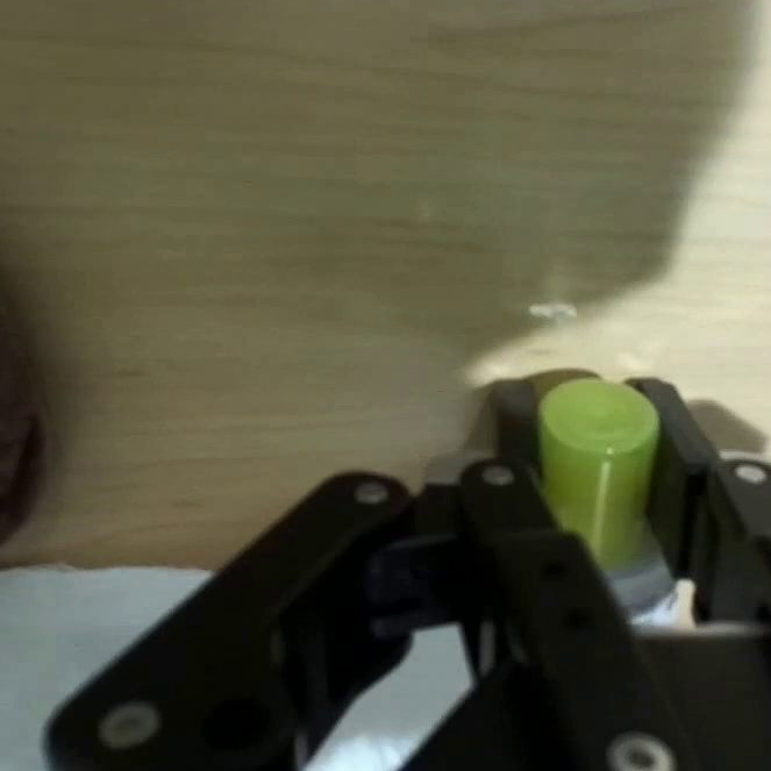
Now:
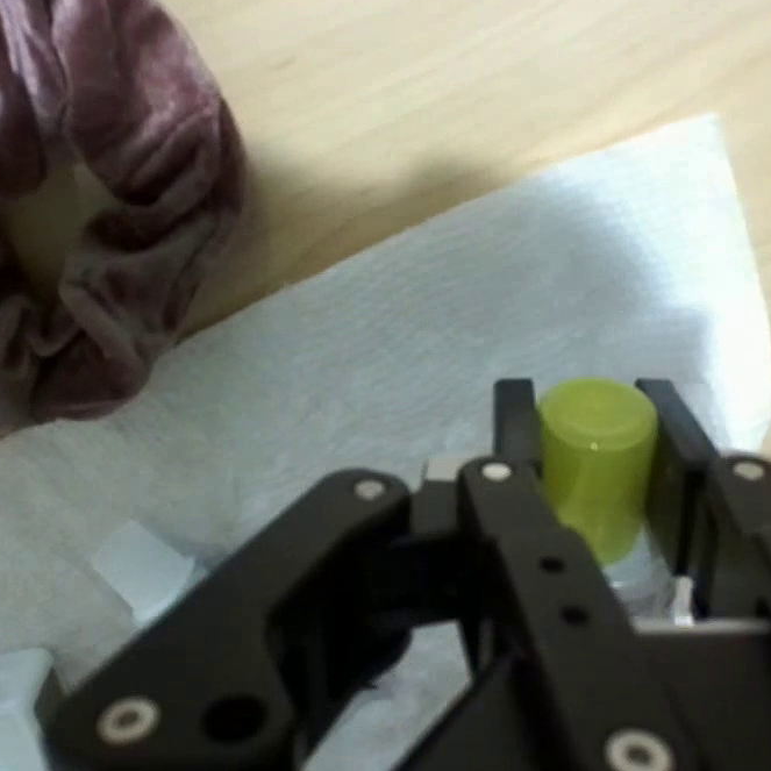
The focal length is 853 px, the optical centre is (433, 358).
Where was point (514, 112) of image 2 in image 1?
hidden
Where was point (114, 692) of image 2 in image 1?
on the gripper
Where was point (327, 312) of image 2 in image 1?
[100, 595]
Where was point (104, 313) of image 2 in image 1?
out of view
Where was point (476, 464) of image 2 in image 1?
on the gripper
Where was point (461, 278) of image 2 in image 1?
hidden
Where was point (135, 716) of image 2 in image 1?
on the gripper
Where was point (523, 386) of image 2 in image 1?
on the gripper
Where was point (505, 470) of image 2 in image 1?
on the gripper
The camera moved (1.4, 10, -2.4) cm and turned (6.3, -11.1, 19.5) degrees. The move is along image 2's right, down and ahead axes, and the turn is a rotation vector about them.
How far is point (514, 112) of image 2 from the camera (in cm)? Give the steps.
Match in image 1: hidden, so can't triangulate
Estimated depth ≈ 19.9 cm
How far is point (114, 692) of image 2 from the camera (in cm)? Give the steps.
Match in image 1: it moves with the camera, so can't triangulate
Estimated depth ≈ 8.5 cm
